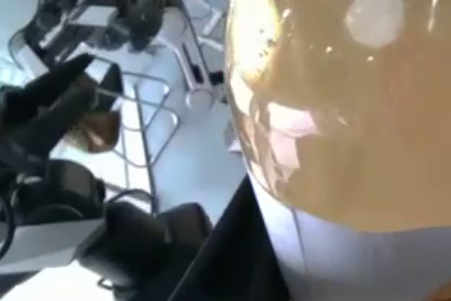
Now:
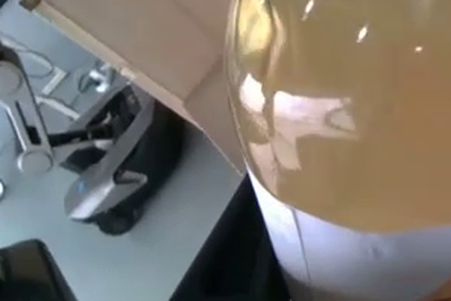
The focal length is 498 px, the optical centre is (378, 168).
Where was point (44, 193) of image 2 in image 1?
[208, 127]
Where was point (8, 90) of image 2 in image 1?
[176, 33]
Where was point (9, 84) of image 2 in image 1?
[177, 28]
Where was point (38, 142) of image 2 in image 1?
[201, 80]
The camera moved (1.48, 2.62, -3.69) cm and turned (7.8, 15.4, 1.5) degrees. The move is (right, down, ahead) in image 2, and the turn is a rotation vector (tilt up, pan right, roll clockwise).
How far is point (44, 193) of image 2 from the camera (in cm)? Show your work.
Match in image 1: (208, 127)
Lens distortion: small
With the camera's turn undone = (208, 127) rotated by (-7.8, -15.4, -1.5) degrees = (39, 201)
Disparity in y = 201 - 193 = 8 px, too small to triangulate
Estimated depth: about 236.9 cm
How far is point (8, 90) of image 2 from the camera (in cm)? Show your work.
Match in image 1: (176, 33)
Lens distortion: too large to triangulate
Estimated depth: about 157.4 cm
